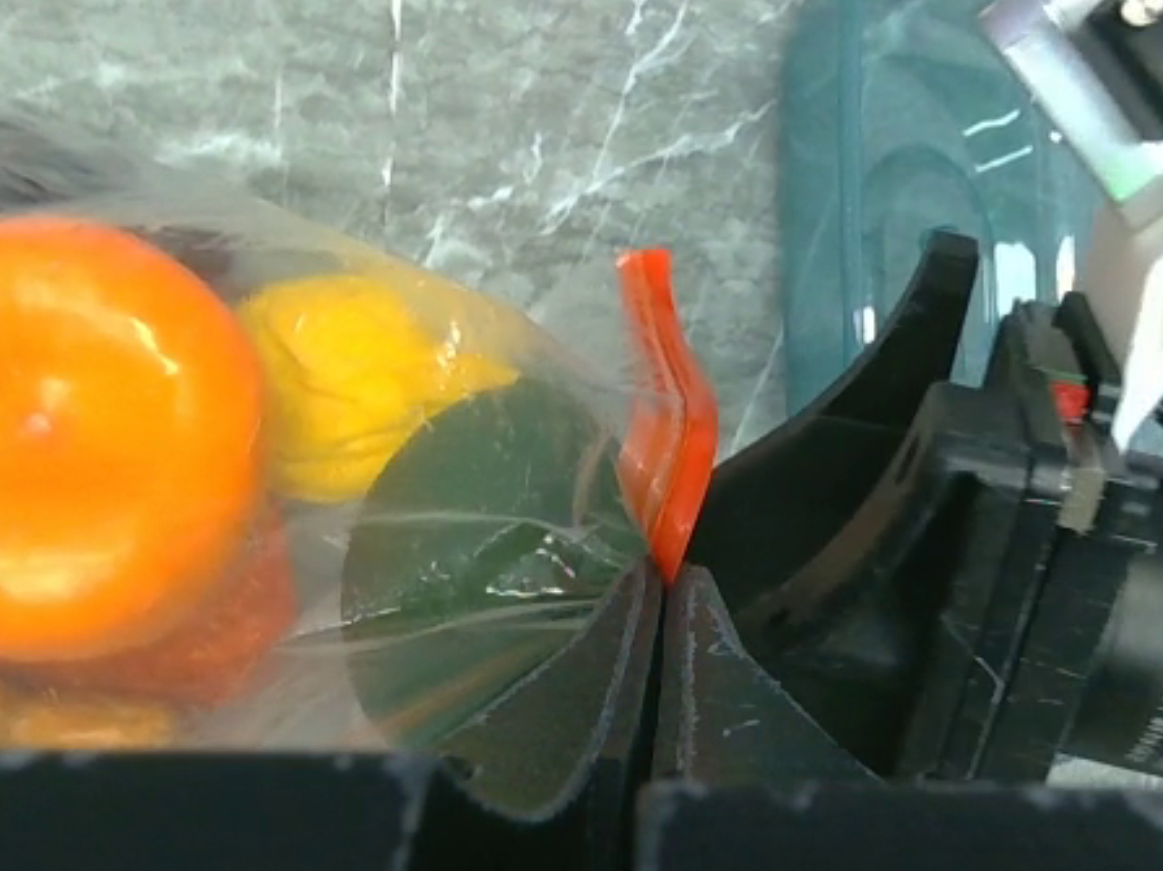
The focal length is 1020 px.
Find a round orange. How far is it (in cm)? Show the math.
Location: (74, 386)
Edges: (75, 222), (75, 656)
Span in the image = 656 - 222 = 434 px
True span ≈ 8.9 cm
Depth = focal length * true span / span in the image = 1020 * 8.9 / 434 = 20.9 cm
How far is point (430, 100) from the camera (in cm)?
34.8
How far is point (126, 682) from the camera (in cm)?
23.7
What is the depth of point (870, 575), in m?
0.146
